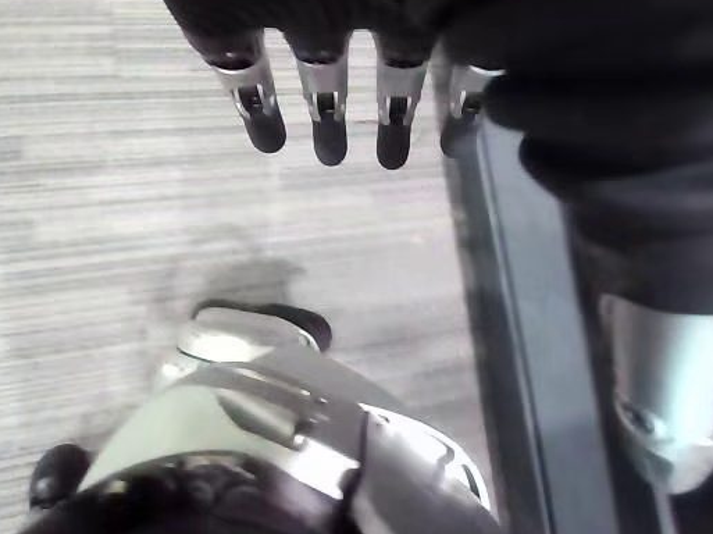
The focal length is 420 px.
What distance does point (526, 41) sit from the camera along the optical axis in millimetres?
54

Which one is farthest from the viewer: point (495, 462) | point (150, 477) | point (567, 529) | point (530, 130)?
point (495, 462)

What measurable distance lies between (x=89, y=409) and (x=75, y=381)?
3.8 cm

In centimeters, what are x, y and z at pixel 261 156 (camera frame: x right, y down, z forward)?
(-12.7, -15.2, 58.7)

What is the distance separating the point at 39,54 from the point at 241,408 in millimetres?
611

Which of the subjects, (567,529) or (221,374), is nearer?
(221,374)

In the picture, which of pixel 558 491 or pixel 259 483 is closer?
pixel 259 483

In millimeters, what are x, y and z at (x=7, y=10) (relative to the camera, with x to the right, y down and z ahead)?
(-431, -318, 540)

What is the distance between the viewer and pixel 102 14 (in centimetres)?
56.1

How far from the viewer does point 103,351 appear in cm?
54.4

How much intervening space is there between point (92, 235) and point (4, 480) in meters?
0.299

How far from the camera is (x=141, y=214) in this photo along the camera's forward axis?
0.560m

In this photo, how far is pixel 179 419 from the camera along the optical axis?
158mm

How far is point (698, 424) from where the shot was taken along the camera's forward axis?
7.8 cm

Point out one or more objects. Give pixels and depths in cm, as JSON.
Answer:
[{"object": "floor", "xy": [59, 166], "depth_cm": 54.5}]

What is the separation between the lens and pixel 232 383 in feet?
0.566

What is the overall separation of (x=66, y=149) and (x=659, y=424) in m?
0.651

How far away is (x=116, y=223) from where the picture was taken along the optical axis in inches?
21.82
